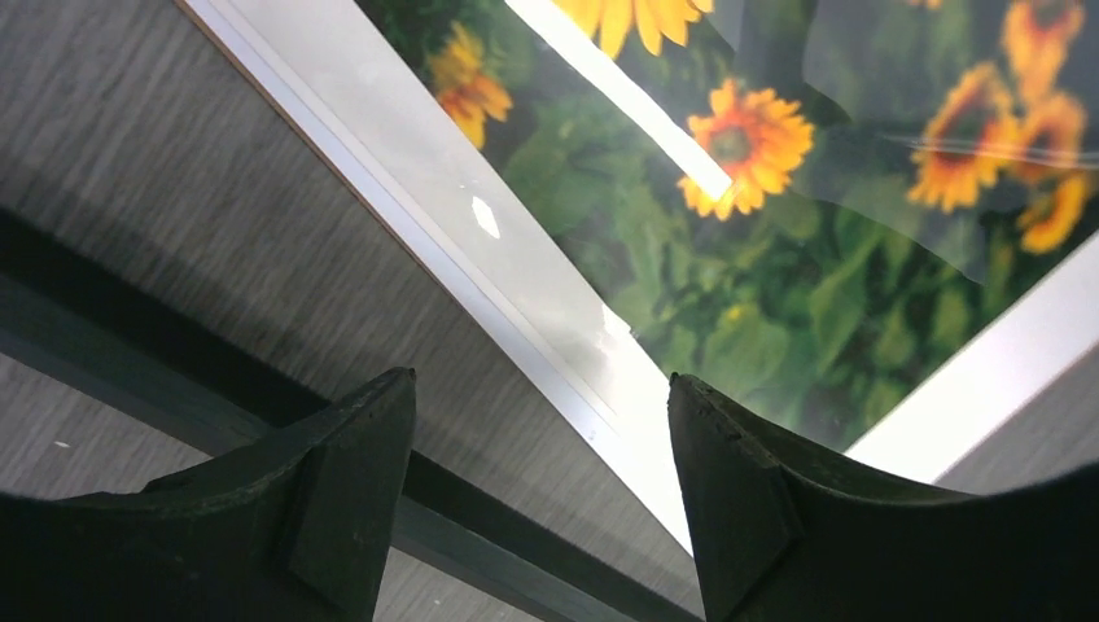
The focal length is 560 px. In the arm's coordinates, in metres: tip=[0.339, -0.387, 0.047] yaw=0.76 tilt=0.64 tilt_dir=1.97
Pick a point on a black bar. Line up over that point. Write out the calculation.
Black bar: at (86, 329)
Going straight down, the gripper lands at: (521, 352)
Error right in the picture ~ -0.100 m
Error up in the picture ~ 0.022 m
Picture right, in the arm's axes = (cos(yaw), sin(yaw)) = (cos(0.76), sin(0.76)) = (0.725, 0.689)
Picture up, in the arm's axes = (-sin(yaw), cos(yaw)) = (-0.689, 0.725)
Move = error right * picture right + error up * picture up = -0.100 * (0.725, 0.689) + 0.022 * (-0.689, 0.725) = (-0.088, -0.053) m
Target = tip + move = (0.339, -0.387) + (-0.088, -0.053) = (0.251, -0.440) m
Distance to move = sqrt((-0.088)**2 + (-0.053)**2) = 0.103 m
Lined up before the move (within 0.02 m)? 0.103 >= 0.02, so no
